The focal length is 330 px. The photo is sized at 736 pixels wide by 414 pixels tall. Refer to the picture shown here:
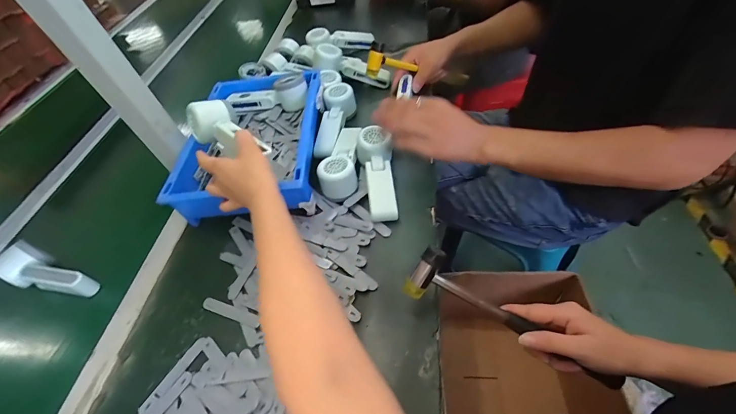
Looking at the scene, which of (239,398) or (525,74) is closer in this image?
(239,398)

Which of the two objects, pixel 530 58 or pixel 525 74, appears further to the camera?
pixel 525 74

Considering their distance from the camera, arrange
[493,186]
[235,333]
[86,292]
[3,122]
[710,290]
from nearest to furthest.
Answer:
[235,333]
[86,292]
[493,186]
[3,122]
[710,290]

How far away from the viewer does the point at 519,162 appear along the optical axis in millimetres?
460

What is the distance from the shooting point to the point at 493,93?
3.854ft

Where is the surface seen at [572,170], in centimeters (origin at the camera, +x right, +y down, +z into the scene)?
(26.8, -4.7, 43.8)

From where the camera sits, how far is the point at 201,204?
0.498m

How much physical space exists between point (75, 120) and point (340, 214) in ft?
3.389

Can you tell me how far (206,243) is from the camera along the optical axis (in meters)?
0.516

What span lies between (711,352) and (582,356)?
130 mm

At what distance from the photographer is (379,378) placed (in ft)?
0.843

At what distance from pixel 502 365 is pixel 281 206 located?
67.8 centimetres

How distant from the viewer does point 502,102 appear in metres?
1.225

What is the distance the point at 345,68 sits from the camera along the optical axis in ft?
2.307

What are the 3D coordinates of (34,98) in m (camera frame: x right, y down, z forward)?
(-0.944, -0.307, 0.945)

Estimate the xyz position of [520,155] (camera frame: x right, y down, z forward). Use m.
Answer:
(0.207, -0.070, 0.454)

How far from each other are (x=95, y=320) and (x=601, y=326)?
44.95 inches

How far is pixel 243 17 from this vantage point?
2.017 m

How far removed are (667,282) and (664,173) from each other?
3.400ft

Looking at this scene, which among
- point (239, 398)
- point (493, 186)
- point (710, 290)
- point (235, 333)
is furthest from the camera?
point (710, 290)

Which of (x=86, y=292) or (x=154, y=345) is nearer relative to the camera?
(x=154, y=345)

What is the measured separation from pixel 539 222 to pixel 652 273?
86.0 centimetres

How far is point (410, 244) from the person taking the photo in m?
0.479
